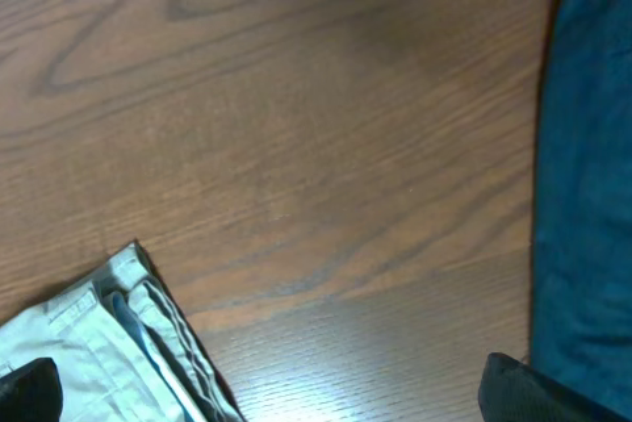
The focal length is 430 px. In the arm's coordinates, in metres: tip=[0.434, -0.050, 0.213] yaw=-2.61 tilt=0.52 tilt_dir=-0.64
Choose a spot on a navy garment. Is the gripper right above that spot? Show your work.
Navy garment: at (610, 343)
Where the gripper would land: (333, 296)
Error right in the image ≈ 0.171 m
Error up in the image ≈ -0.024 m
Image right, in the arm's axes = (cos(yaw), sin(yaw)) = (cos(-2.61), sin(-2.61)) = (-0.862, -0.507)
Image up, in the arm's axes = (-sin(yaw), cos(yaw)) = (0.507, -0.862)
Move = error right * image right + error up * image up = 0.171 * (-0.862, -0.507) + (-0.024) * (0.507, -0.862) = (-0.160, -0.066) m
New position = tip + move = (0.434, -0.050) + (-0.160, -0.066) = (0.274, -0.116) m
Distance to move = sqrt((-0.160)^2 + (-0.066)^2) = 0.173 m
Lined up (within 0.02 m)? 0.173 >= 0.02, so no
